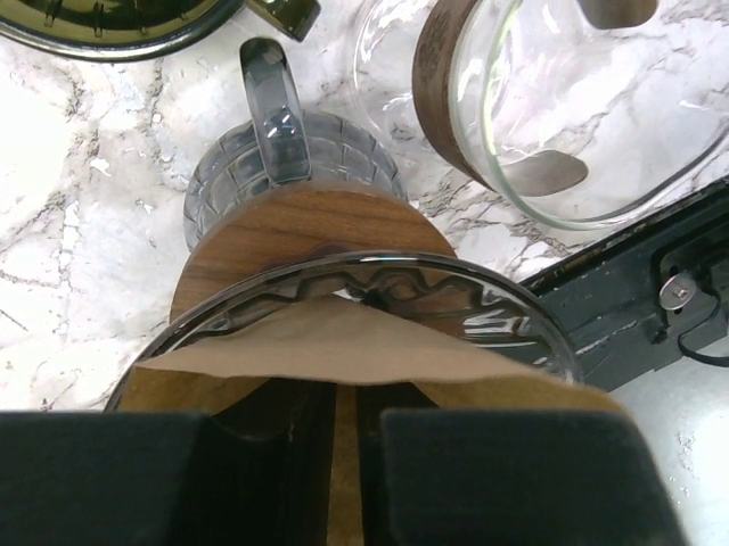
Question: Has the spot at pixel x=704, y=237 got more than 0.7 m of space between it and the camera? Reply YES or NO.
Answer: NO.

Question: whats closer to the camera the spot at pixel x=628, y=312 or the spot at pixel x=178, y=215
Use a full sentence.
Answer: Comparing the spot at pixel x=628, y=312 and the spot at pixel x=178, y=215, the smaller distance from the camera belongs to the spot at pixel x=178, y=215.

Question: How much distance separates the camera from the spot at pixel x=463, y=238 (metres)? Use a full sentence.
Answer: Relative to the camera, the spot at pixel x=463, y=238 sits at a depth of 0.268 m.

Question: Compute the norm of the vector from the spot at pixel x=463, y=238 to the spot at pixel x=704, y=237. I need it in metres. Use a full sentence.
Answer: The straight-line distance between the spot at pixel x=463, y=238 and the spot at pixel x=704, y=237 is 0.179 m.

